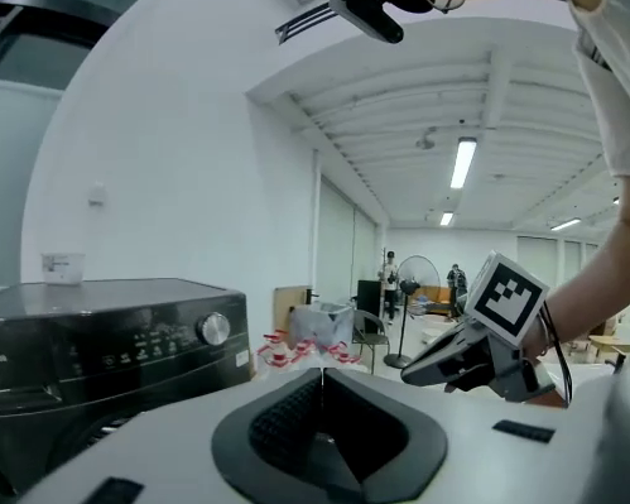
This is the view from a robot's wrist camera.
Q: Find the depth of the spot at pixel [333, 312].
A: 169.7 cm
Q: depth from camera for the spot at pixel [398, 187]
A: 366.4 cm
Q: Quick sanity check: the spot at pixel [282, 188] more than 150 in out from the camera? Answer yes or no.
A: no
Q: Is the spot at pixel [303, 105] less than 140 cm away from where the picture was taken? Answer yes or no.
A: no
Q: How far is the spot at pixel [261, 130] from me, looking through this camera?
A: 158.1 cm
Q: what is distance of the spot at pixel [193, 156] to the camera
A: 108.4 cm
